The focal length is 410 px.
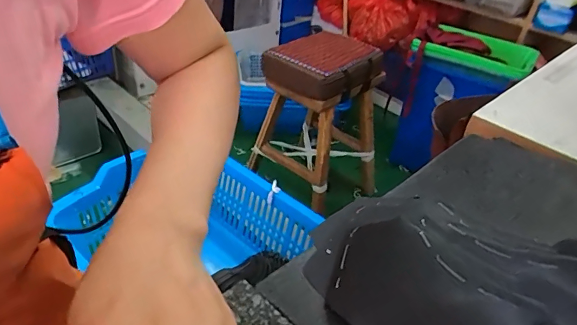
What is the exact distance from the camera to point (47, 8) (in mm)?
217

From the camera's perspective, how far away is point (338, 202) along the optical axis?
5.429ft

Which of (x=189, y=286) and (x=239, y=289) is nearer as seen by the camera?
(x=189, y=286)

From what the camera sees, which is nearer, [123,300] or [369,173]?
[123,300]

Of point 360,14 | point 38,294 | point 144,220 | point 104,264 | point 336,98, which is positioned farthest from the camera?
point 360,14

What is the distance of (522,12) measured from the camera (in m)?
1.78

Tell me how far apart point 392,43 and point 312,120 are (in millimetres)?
705

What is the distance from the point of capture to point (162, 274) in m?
0.21

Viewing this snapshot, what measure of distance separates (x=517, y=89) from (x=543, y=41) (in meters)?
0.98

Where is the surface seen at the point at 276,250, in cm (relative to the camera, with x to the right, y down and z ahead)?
(-2.7, 19.7, 92.8)

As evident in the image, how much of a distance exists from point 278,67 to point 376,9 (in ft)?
3.03

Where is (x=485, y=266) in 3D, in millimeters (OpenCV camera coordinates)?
(110, 58, 231)

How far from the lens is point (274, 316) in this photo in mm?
244

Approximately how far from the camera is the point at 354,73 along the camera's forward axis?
1.32 m

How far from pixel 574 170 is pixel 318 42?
94.3 centimetres

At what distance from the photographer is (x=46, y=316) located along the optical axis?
316 mm

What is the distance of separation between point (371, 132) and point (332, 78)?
39.9 cm

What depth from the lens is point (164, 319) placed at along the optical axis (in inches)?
7.30

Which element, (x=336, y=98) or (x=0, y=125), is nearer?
(x=0, y=125)

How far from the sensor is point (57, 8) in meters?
0.22

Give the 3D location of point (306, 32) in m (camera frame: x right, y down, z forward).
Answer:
(0.098, -0.722, 2.307)

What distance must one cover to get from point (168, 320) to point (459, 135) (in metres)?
0.54

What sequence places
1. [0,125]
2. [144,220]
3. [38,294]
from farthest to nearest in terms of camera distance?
[38,294] → [144,220] → [0,125]
